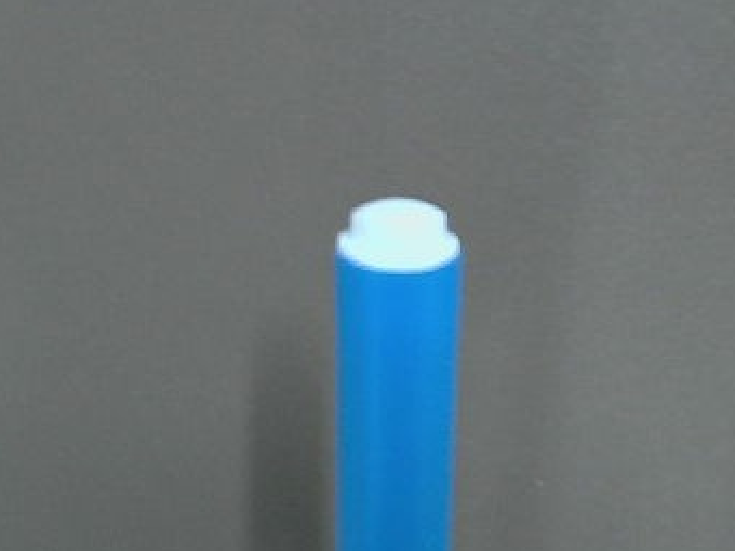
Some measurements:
point x=321, y=314 distance from viewpoint (m) = 0.211
estimated 3D distance, point x=589, y=178 to point x=39, y=495 (m) = 0.137
camera depth of point x=589, y=178 (m) = 0.204
camera range to point x=645, y=63 (m) = 0.201
